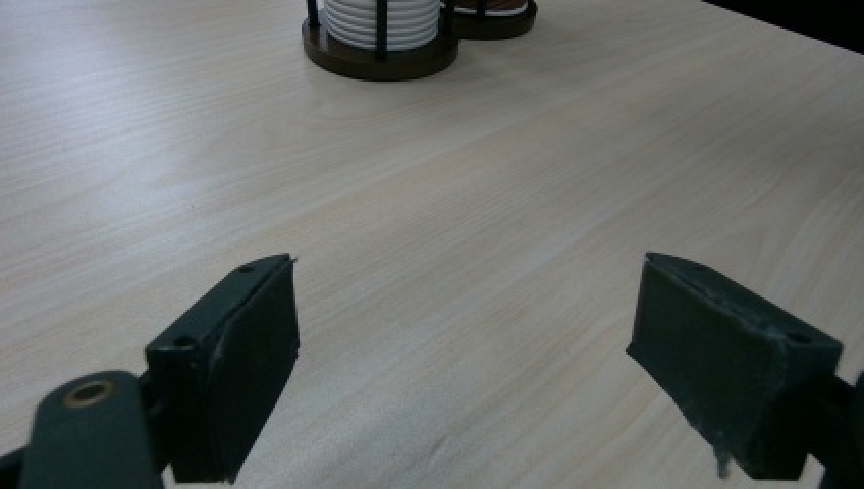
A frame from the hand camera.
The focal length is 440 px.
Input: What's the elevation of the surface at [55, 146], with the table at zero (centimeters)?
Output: Around 0 centimeters.
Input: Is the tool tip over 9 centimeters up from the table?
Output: No.
